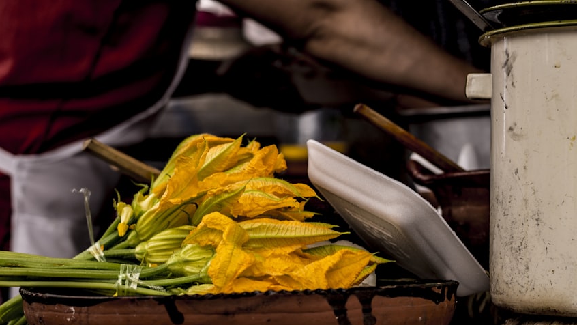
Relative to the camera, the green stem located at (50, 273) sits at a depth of 89.5 cm.
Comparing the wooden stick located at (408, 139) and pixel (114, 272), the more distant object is the wooden stick located at (408, 139).
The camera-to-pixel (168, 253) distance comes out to 91.2 cm.
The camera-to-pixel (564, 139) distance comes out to 86.5 cm.
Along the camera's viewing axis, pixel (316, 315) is 83.9 cm out.
